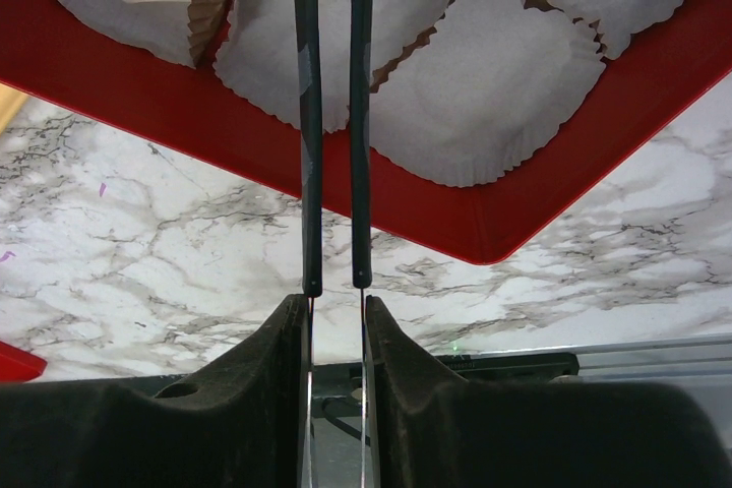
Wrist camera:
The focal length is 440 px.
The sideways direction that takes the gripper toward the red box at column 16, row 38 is left.
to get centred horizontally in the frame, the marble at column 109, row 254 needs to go right.
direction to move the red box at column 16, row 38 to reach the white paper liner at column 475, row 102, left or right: right
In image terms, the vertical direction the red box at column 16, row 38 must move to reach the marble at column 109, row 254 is down.
